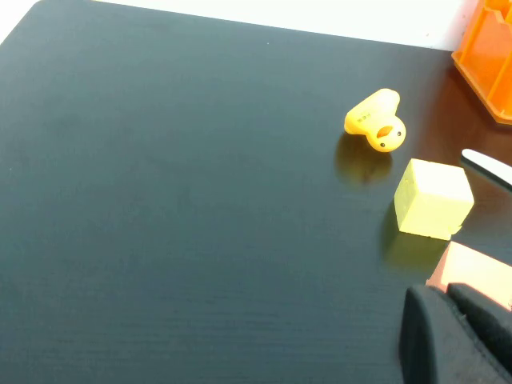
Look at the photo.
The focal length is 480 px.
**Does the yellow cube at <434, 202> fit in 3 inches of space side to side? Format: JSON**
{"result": true}

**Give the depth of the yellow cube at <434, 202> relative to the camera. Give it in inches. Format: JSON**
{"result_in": 12.4}

